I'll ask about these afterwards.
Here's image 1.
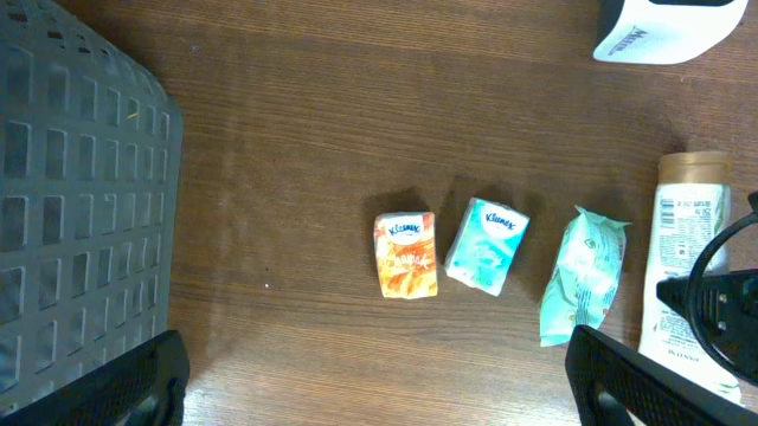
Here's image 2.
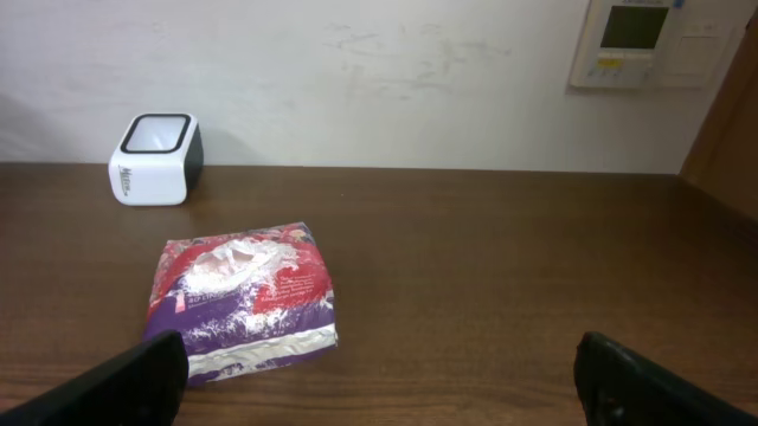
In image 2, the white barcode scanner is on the left.
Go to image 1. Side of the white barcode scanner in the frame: right.
